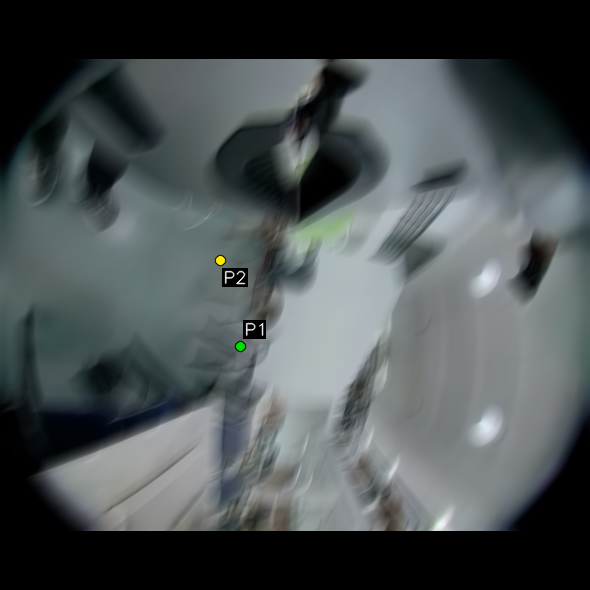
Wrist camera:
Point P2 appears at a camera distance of 1.4 meters.
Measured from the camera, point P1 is 1.2 meters away.
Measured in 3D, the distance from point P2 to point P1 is 1.0 meters.
